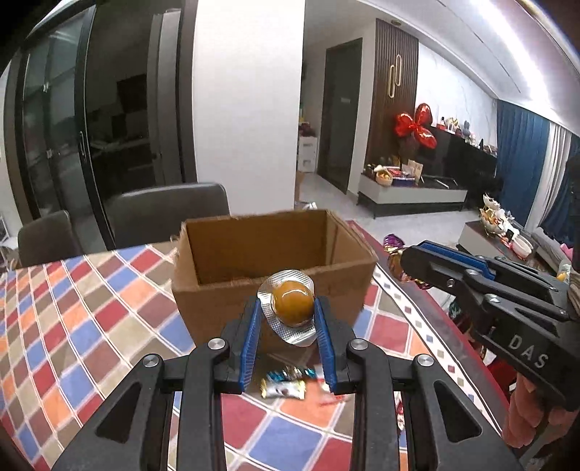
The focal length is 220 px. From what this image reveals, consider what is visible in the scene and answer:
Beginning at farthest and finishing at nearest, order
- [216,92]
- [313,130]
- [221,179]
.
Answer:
[313,130] > [221,179] > [216,92]

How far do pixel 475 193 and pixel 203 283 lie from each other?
4.164m

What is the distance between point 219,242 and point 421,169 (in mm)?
2569

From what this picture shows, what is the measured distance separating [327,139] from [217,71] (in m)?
2.543

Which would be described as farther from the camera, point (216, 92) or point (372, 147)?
point (372, 147)

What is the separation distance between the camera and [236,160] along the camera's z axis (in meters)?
1.164

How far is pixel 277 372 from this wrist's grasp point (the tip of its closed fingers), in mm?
187

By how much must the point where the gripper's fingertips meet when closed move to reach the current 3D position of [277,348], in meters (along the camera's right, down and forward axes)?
(-0.014, 0.109, 0.163)

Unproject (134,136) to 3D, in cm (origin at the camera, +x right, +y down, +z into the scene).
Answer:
(-223.1, -161.9, 240.0)

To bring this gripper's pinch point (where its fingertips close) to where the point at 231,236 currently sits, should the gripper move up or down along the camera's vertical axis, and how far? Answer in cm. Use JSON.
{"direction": "up", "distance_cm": 5.1}

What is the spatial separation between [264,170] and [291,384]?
1.190m

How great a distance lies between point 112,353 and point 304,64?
433.3cm

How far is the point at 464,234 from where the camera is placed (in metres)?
1.490

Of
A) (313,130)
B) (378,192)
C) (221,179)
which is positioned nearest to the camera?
(221,179)

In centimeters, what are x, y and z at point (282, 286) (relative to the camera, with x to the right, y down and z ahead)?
(-0.3, 2.2, 12.4)

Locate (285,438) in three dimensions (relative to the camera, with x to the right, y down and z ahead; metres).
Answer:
(-0.002, 0.231, 0.195)

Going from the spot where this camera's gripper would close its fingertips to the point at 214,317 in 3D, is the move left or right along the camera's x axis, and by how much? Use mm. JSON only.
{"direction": "left", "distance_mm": 77}

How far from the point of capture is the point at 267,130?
111.8cm

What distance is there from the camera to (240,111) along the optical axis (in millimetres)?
1008

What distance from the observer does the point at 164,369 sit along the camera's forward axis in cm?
6.5

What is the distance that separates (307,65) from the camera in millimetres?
2881

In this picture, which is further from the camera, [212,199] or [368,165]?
[368,165]

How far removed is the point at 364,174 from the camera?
2.254m

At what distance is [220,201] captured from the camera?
0.583 m

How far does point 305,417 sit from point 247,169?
1219 millimetres

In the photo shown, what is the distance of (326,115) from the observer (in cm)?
288.0
